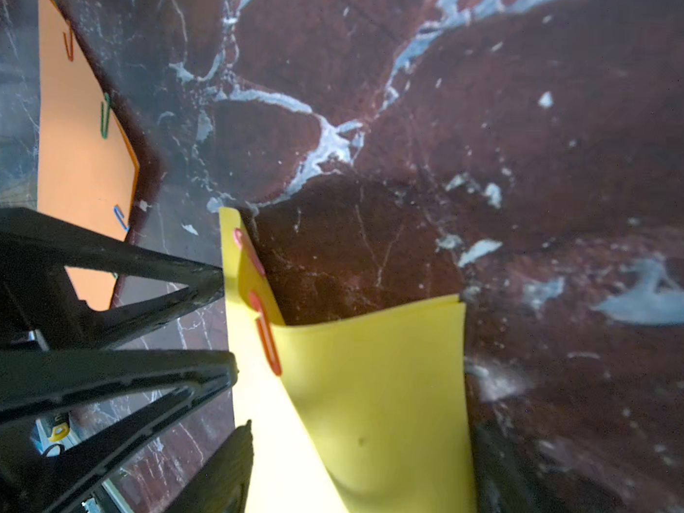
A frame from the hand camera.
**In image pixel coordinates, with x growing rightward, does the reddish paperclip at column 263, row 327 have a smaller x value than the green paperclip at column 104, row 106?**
no

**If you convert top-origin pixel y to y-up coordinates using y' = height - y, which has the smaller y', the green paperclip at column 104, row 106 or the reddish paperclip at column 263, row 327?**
the reddish paperclip

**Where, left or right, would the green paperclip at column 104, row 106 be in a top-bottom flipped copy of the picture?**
left

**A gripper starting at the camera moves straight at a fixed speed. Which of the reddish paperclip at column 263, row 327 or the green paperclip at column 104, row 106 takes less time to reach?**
the reddish paperclip

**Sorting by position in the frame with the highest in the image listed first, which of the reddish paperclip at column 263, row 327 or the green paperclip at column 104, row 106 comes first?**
the green paperclip

